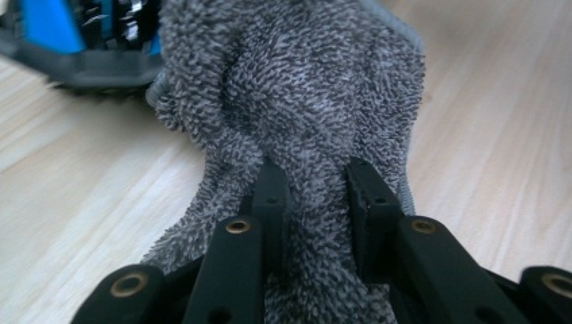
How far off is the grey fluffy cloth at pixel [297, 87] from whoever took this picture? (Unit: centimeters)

8.5

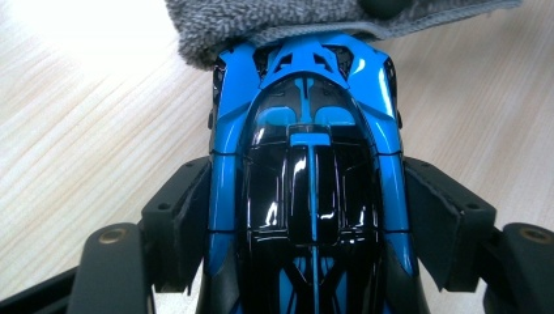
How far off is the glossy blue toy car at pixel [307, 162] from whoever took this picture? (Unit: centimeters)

7.2

